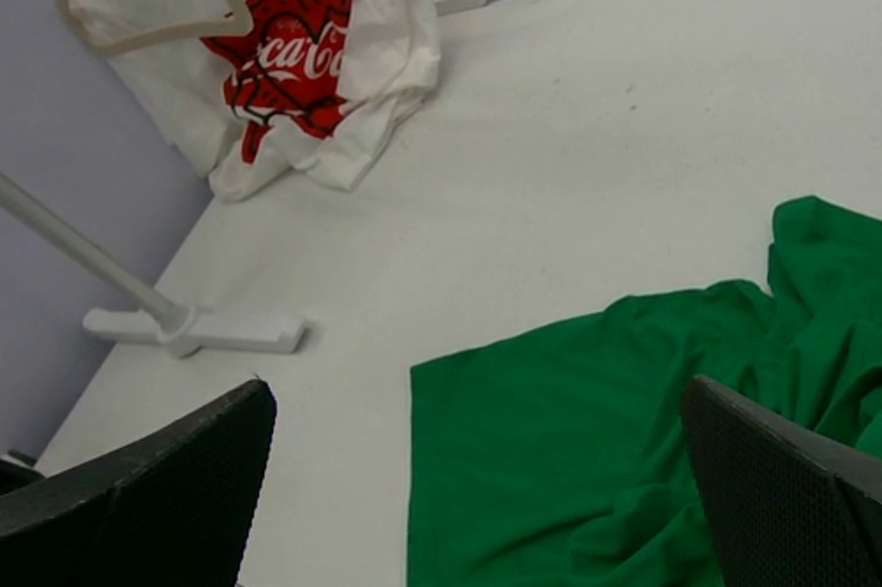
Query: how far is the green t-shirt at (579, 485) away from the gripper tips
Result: The green t-shirt at (579, 485) lies roughly 32.8 cm from the fingertips.
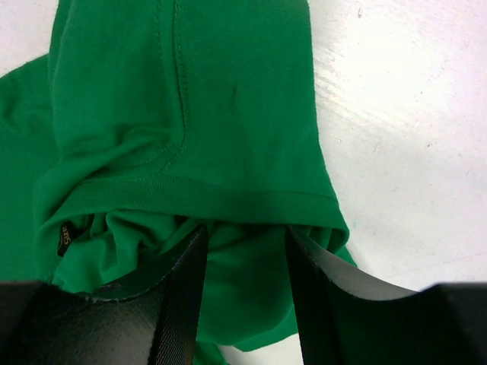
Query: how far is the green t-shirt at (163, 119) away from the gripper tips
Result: The green t-shirt at (163, 119) lies roughly 6.4 cm from the fingertips.
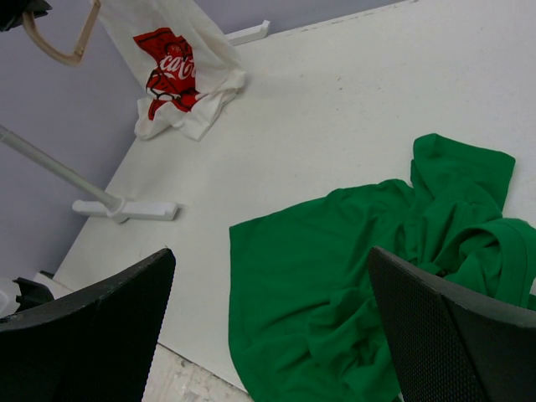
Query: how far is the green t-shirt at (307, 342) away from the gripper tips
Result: The green t-shirt at (307, 342) lies roughly 23.4 cm from the fingertips.
